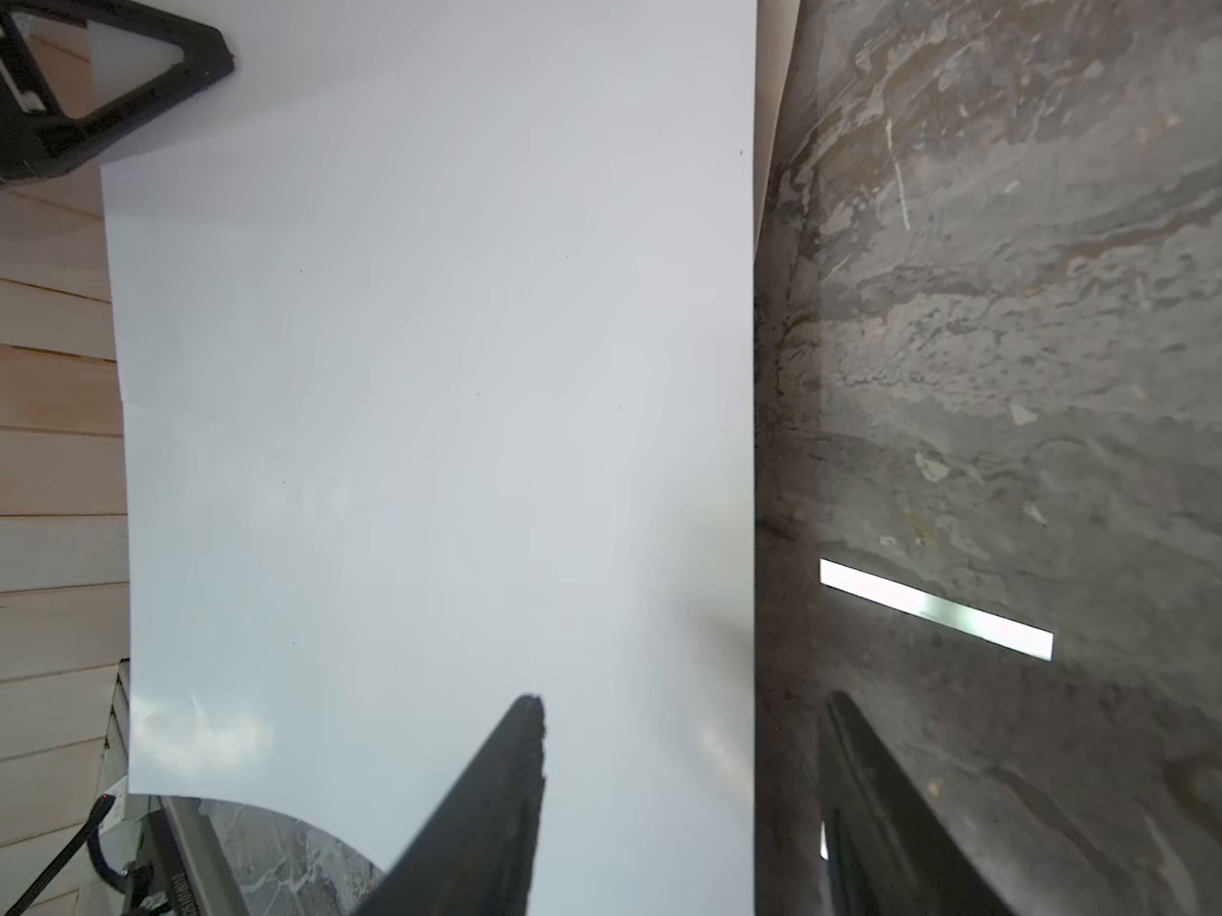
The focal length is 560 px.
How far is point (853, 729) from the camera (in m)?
0.081
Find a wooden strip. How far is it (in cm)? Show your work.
Pixel: (58, 639)
Edge pixels: (18, 593), (25, 676)
Apparent size = √((25 − 18)² + (676 − 593)²) = 83 px
True size ≈ 7.4 cm
Distance = focal length × true size ÷ apparent size = 560 × 7.4 ÷ 83 = 49.9 cm
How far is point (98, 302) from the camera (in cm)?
51.6
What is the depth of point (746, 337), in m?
0.142
